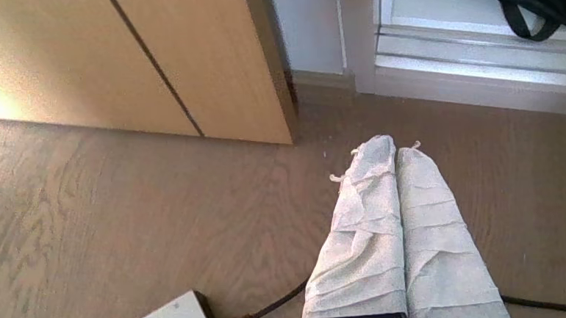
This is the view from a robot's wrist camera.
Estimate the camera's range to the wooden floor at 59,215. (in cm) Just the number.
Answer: 83.9
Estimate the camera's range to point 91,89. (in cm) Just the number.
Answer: 75.8
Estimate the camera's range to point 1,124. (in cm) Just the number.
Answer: 94.5
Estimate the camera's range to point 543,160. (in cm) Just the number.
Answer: 73.4
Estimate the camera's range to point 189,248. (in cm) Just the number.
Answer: 77.2
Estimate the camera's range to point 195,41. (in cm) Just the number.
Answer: 60.2
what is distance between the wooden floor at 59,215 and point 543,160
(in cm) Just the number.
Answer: 80.6
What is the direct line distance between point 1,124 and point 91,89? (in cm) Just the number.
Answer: 29.8
